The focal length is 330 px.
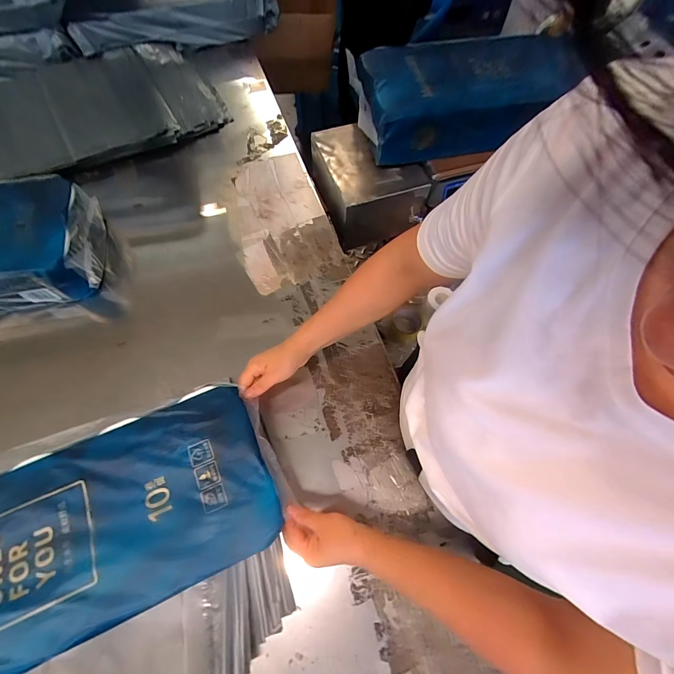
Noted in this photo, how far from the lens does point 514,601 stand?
1.065ft

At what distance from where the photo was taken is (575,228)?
210mm

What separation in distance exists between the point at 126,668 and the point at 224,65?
4.489 ft

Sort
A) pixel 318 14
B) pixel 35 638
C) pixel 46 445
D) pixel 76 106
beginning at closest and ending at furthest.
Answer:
pixel 35 638 → pixel 46 445 → pixel 76 106 → pixel 318 14

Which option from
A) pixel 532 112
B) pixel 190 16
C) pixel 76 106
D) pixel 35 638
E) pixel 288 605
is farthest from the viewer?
pixel 190 16

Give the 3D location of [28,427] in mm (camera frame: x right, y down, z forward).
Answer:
(-511, 149, 553)

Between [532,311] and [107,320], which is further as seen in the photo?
[107,320]

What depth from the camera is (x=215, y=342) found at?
25.34 inches

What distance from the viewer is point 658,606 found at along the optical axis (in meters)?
0.190

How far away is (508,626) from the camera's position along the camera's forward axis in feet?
1.003

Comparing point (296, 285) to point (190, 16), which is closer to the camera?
point (296, 285)

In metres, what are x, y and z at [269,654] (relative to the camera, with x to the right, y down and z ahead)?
(-0.093, 0.436, 0.458)

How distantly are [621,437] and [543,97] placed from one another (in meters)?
0.781

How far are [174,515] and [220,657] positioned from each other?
0.203m

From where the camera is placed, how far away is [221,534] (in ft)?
1.335

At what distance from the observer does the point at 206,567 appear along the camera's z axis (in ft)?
1.302

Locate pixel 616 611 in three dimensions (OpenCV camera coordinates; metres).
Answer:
(0.174, 0.171, 0.208)

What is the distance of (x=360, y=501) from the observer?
0.540 metres

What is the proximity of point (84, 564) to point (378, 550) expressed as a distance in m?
0.346

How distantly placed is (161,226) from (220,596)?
1.335 meters

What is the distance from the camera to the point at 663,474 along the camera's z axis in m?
0.186

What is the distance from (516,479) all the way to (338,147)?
0.760m

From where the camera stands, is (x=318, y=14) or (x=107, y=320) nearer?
(x=107, y=320)
